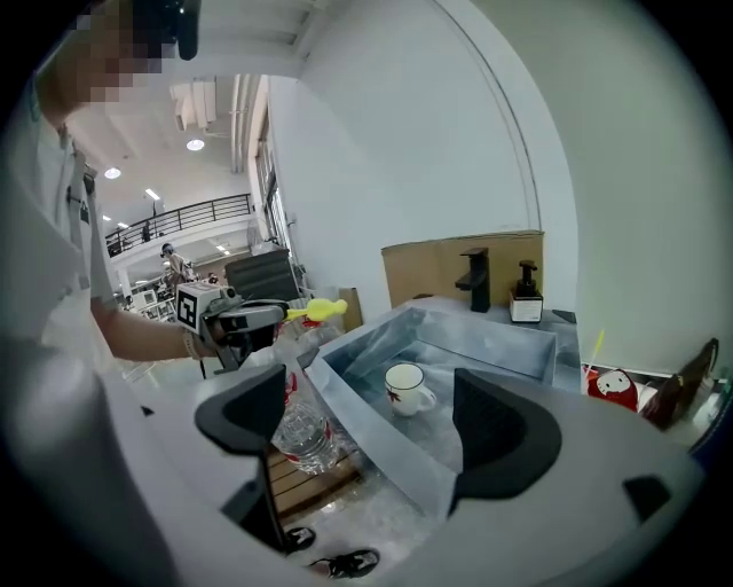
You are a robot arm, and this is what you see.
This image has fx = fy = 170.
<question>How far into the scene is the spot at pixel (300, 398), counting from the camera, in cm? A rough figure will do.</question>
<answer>Estimated at 56 cm.</answer>
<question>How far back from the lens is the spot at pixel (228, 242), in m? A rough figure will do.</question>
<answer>Close to 5.26 m.</answer>
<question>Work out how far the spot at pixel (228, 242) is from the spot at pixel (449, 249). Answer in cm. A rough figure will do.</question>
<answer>I'd say 731 cm.</answer>
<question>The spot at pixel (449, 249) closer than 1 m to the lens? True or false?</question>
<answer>true</answer>
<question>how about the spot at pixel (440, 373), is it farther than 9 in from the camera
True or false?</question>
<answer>true</answer>
